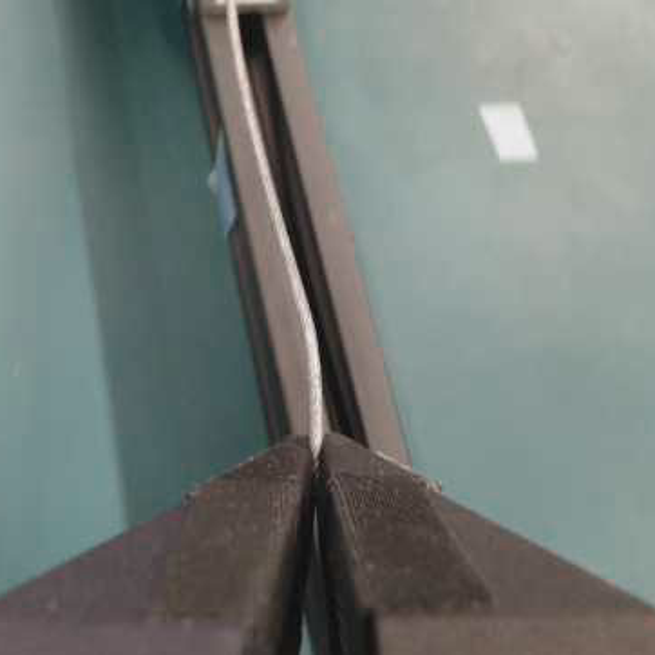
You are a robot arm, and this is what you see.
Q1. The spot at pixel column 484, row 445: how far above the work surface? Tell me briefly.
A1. It's 0.0in up.

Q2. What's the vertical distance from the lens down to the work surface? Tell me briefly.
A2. The camera is at 8.2in.

